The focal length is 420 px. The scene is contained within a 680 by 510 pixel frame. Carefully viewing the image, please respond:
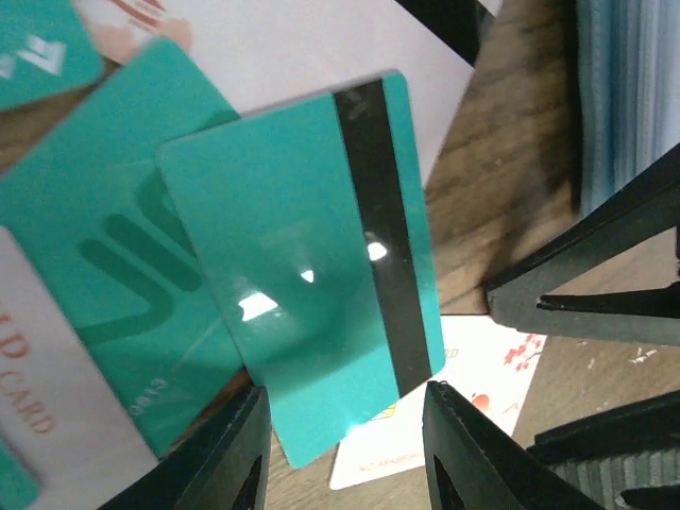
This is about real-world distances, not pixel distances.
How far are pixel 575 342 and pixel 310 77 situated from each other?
155mm

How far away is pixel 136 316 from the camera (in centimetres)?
7.5

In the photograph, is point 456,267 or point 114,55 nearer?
point 114,55

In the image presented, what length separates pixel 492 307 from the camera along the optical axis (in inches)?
5.09

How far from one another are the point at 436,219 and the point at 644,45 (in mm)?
74

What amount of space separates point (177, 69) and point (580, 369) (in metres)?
0.19

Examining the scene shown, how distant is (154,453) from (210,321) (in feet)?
0.10

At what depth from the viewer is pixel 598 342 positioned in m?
0.18

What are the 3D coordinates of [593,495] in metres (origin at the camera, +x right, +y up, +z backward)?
(0.044, -0.042, -0.073)

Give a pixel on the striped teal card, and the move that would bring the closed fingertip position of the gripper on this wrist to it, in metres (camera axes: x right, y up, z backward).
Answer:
[299,276], offset (-0.010, 0.031, 0.004)

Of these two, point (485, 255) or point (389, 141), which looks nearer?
point (389, 141)

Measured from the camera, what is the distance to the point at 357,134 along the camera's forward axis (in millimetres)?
88

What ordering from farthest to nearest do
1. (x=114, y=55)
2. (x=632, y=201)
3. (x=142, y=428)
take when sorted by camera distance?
(x=632, y=201)
(x=142, y=428)
(x=114, y=55)

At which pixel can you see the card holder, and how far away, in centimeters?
[629, 96], 11.7 centimeters

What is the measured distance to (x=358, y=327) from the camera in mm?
105

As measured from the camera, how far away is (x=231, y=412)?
78 millimetres

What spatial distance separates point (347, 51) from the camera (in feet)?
0.27

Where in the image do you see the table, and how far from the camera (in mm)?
(510,181), 120 mm

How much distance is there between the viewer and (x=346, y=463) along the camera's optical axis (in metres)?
0.12

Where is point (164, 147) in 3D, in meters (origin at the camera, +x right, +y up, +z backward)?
(-0.030, 0.019, -0.069)
